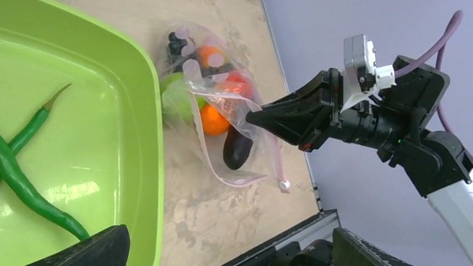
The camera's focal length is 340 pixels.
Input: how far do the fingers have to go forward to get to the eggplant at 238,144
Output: 0.337 m
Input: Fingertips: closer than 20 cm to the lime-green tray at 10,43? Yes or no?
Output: no
